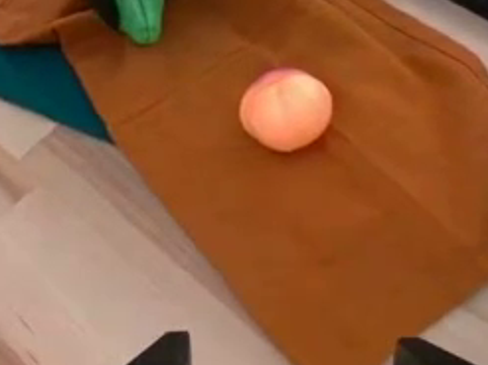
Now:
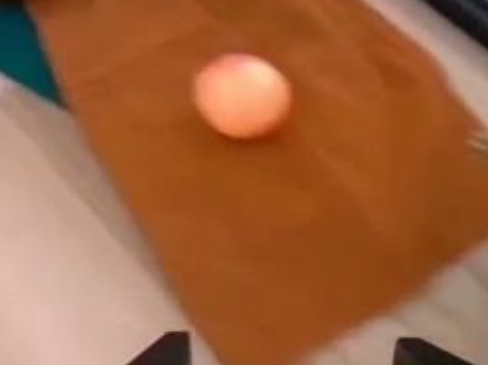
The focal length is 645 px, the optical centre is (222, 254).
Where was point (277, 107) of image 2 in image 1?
[323, 116]
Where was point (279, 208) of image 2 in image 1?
[337, 214]
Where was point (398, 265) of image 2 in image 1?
[465, 256]
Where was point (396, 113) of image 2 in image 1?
[439, 108]
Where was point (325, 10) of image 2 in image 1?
[353, 19]
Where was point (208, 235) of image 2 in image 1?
[270, 249]
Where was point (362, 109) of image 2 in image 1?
[405, 108]
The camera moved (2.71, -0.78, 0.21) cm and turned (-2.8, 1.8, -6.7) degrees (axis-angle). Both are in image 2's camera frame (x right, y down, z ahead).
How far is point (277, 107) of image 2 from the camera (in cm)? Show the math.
Same point in image 1: (323, 116)
Lens distortion: small
Without the rotation = (323, 116) rotated by (2.8, -1.8, 6.7) degrees = (321, 95)
Parallax in x = 321 - 277 = 44 px
Pixels from centre = 321 - 222 = 99 px
Depth = (focal length · move right - pixels from centre · move ahead) / parallax = (645 · 2.71 - 99 · 0.21) / 44 = (1747.95 - 20.79) / 44 = 1727.16 / 44 = 39.3 cm
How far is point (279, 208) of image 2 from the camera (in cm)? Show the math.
Same point in image 1: (337, 214)
Lens distortion: small
Without the rotation = (337, 214) rotated by (2.8, -1.8, 6.7) degrees = (322, 195)
Parallax in x = 322 - 279 = 43 px
Pixels from centre = 322 - 222 = 100 px
Depth = (focal length · move right - pixels from centre · move ahead) / parallax = (645 · 2.71 - 100 · 0.21) / 43 = (1747.95 - 21) / 43 = 1726.95 / 43 = 40.2 cm
